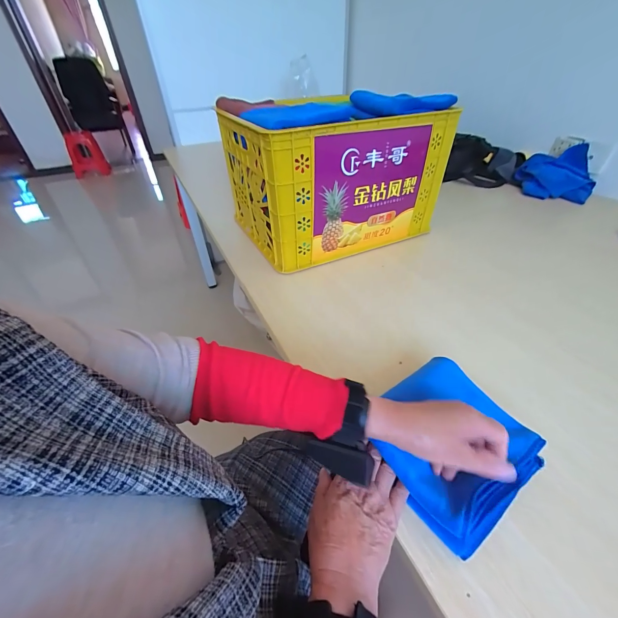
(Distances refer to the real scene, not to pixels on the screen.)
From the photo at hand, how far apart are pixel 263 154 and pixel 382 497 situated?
1.879 feet

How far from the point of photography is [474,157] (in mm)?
1375

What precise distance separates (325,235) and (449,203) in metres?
0.745

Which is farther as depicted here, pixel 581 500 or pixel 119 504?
pixel 581 500

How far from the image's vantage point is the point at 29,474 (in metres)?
0.128

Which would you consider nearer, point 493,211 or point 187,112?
point 493,211

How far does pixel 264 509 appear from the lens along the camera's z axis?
402 mm

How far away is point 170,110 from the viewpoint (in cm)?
200.3

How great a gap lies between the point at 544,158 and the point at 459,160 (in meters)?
0.329

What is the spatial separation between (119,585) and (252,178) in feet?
2.266

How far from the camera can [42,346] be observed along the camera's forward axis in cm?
17.1

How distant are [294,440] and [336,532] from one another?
9.32 inches

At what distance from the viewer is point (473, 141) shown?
1434 millimetres

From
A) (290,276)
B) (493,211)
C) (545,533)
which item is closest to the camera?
(545,533)

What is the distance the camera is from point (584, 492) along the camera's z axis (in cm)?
33.8

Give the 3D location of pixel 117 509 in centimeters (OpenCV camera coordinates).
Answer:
(-10.4, 10.9, 16.4)

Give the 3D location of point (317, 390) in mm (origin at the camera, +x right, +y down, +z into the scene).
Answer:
(9, 86, 318)

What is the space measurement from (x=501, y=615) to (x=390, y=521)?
113 millimetres

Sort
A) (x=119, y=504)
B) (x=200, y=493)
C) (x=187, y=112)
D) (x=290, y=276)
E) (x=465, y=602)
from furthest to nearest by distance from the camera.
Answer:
(x=187, y=112) → (x=290, y=276) → (x=465, y=602) → (x=200, y=493) → (x=119, y=504)

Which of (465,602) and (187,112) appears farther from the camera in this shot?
(187,112)

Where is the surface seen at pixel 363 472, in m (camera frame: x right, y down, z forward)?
(0.052, 0.156, 0.287)

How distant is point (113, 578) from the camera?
14.6cm

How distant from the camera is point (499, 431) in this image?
30.0cm
